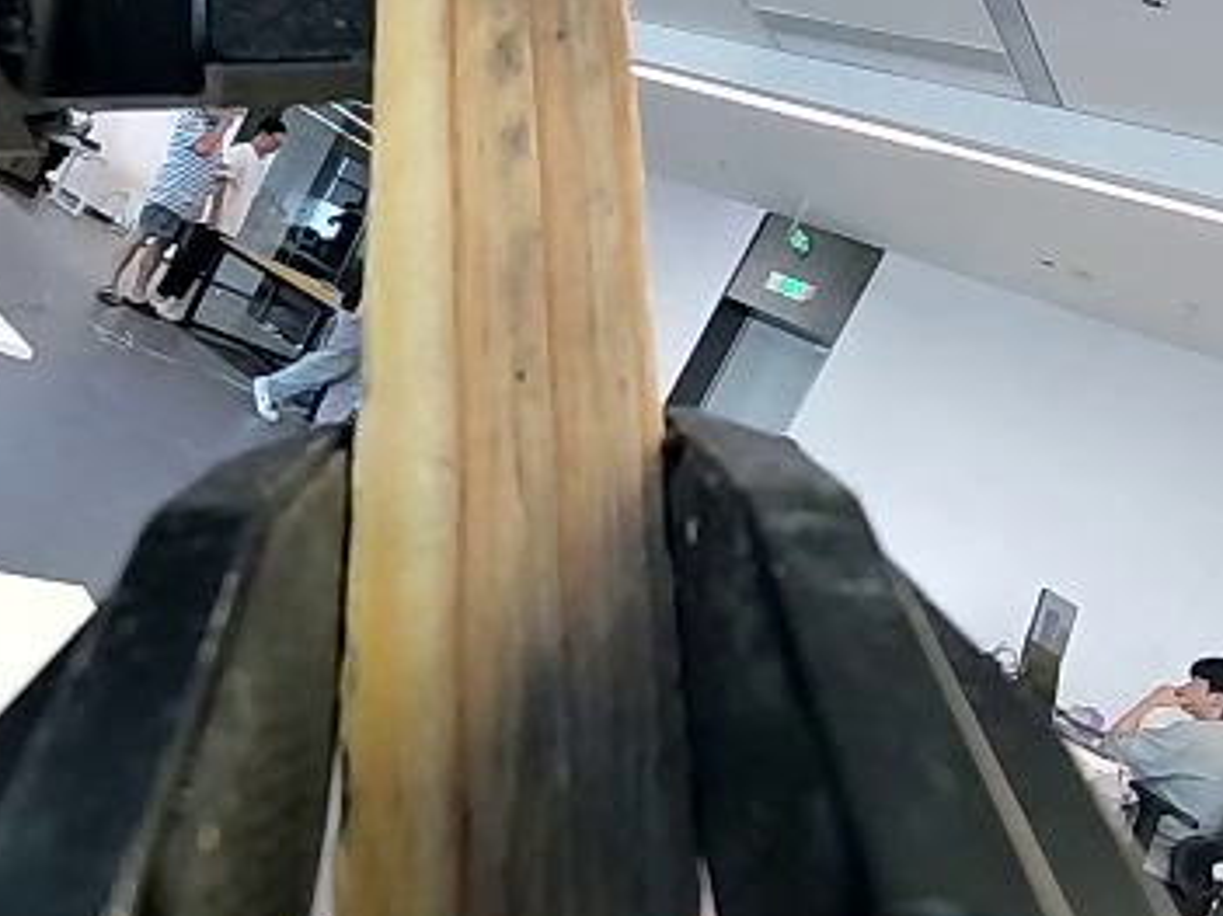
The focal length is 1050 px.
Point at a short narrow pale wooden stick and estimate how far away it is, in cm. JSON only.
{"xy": [513, 914], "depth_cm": 7.8}
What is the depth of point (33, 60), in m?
0.135
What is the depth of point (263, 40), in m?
0.138
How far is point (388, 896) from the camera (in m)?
0.079
